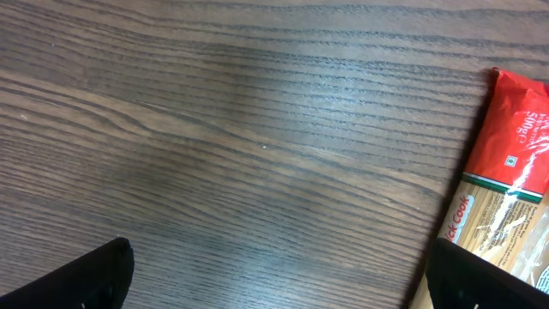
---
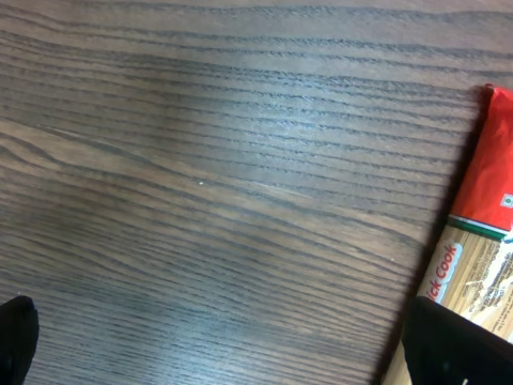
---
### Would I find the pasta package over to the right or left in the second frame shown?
Right.

